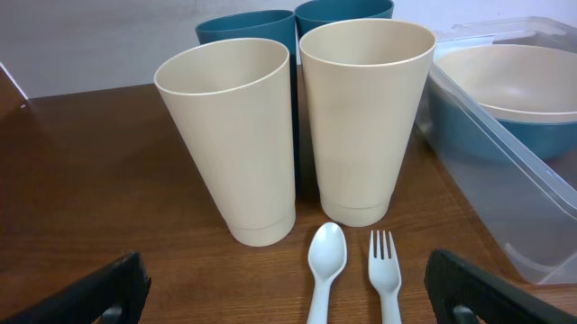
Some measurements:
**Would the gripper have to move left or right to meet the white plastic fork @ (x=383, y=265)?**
Right.

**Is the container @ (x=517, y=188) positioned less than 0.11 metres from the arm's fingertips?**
No.

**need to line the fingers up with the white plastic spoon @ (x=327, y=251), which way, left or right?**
Right.

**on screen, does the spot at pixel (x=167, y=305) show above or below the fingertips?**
Below.

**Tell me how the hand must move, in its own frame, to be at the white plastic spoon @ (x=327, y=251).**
Right 0.034 metres, down 0.111 metres, forward 0.126 metres.

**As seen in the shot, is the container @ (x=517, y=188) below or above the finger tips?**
Above.

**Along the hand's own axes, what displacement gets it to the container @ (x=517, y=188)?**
Right 0.164 metres, down 0.036 metres, forward 0.108 metres.

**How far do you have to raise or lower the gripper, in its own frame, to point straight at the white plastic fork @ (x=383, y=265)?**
Down 0.113 metres.

